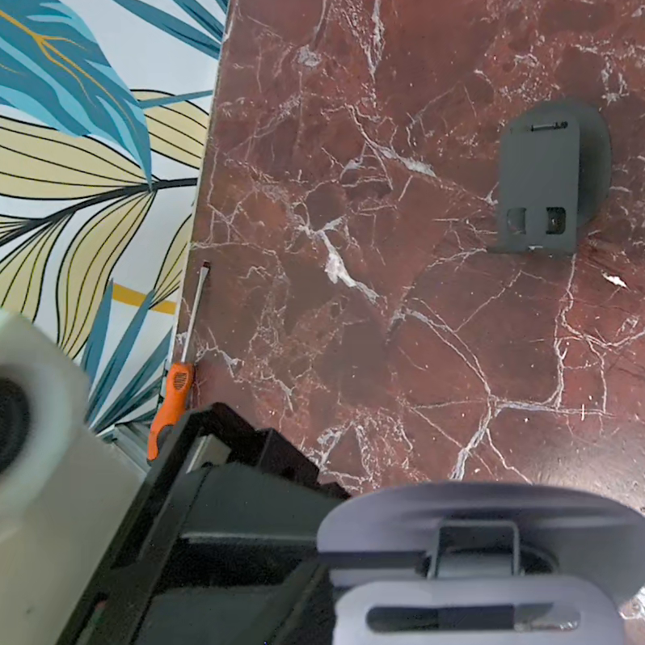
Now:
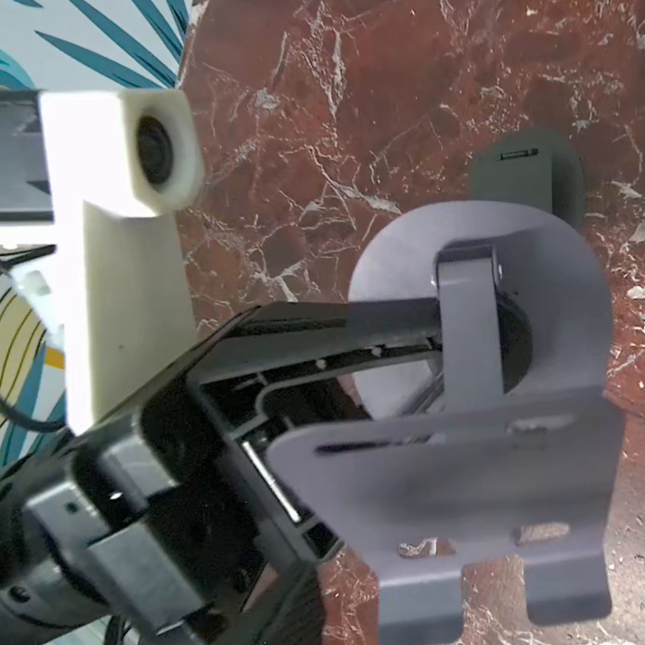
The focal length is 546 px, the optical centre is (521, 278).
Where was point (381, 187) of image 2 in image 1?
[417, 150]
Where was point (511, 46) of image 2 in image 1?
[545, 13]
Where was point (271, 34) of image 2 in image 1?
out of view
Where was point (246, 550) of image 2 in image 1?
moved
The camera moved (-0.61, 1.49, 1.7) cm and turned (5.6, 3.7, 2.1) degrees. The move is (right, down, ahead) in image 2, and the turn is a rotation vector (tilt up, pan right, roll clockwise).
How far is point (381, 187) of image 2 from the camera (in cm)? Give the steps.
Same point in image 1: (417, 150)
Lens distortion: small, but non-square pixels can throw off triangulation
Estimated depth ~ 40.3 cm
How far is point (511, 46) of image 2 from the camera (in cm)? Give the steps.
Same point in image 1: (545, 13)
Lens distortion: small, but non-square pixels can throw off triangulation
Estimated depth ~ 36.5 cm
